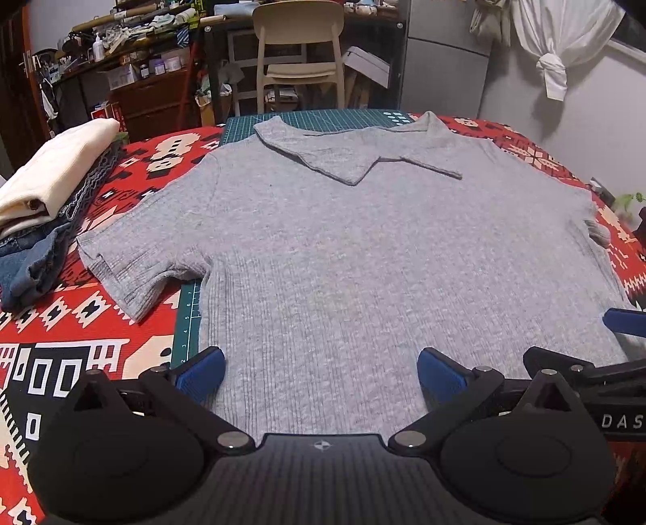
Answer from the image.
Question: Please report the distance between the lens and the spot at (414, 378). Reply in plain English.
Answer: The z-distance from the camera to the spot at (414, 378) is 149 millimeters.

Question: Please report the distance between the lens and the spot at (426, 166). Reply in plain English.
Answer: The z-distance from the camera to the spot at (426, 166) is 300 millimeters.

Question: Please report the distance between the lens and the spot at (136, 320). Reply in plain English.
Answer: The z-distance from the camera to the spot at (136, 320) is 167 millimeters.

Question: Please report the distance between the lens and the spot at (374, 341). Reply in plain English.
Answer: The z-distance from the camera to the spot at (374, 341) is 163 millimeters.

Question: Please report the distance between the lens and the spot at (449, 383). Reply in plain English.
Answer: The z-distance from the camera to the spot at (449, 383) is 109 millimeters.

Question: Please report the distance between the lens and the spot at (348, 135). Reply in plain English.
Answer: The z-distance from the camera to the spot at (348, 135) is 332 millimeters.

